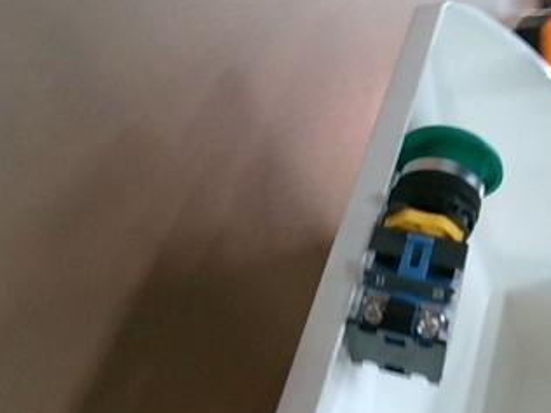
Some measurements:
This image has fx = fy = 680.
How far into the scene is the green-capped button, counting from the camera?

7.6 inches.

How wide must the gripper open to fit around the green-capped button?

1.1 inches.

